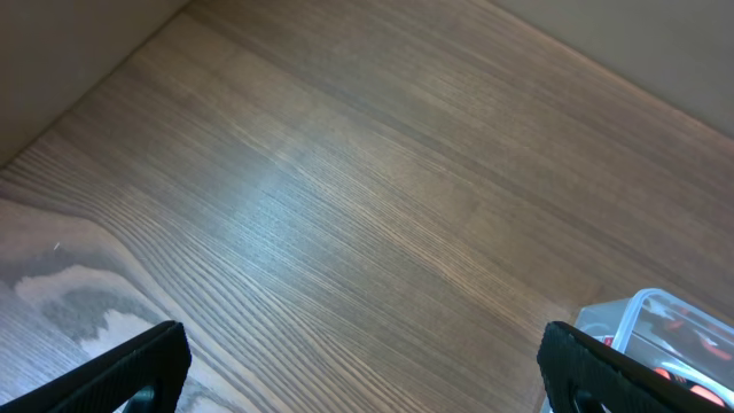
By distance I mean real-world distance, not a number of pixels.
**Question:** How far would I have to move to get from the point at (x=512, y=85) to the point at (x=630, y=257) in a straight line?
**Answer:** 25.8 cm

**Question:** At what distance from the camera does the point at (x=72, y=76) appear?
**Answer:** 42.6 cm

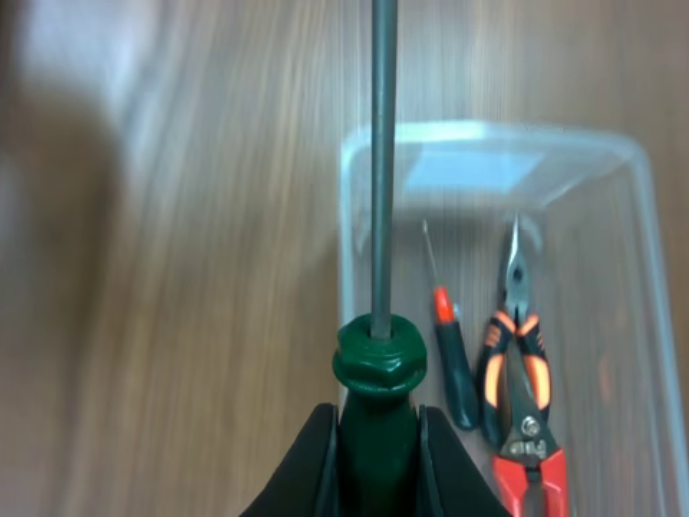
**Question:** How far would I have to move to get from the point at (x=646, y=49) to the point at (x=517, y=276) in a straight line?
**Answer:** 24.8 cm

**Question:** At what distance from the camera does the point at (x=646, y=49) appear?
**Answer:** 39.4 cm

